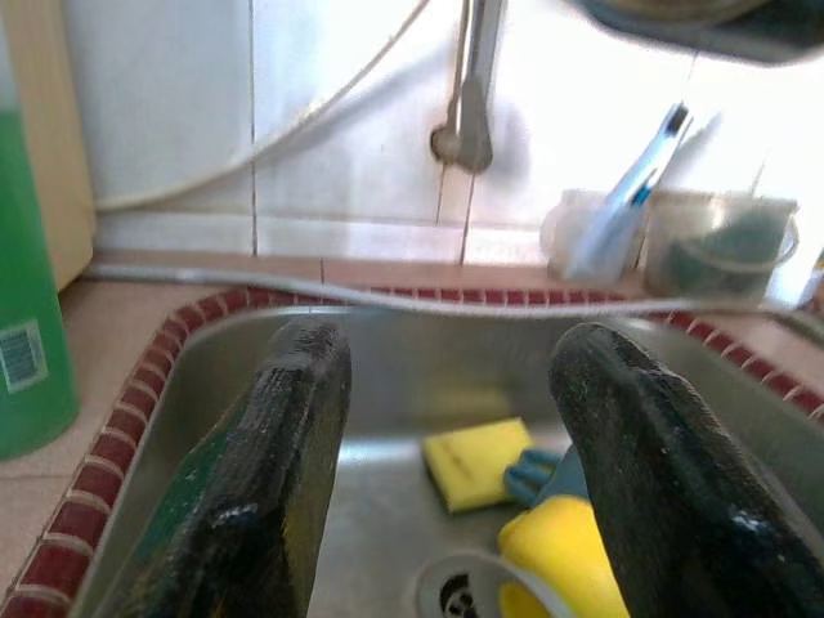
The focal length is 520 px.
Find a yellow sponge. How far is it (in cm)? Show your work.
Pixel: (468, 460)
Edge pixels: (434, 476), (517, 458)
Size in the image = √((517 - 434)² + (476 - 458)²) = 85 px
Physical size ≈ 7.4 cm
Distance = focal length · physical size / size in the image = 520 · 7.4 / 85 = 45.3 cm
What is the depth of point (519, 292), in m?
0.45
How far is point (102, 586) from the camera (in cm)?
18.6
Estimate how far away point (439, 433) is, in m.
0.47
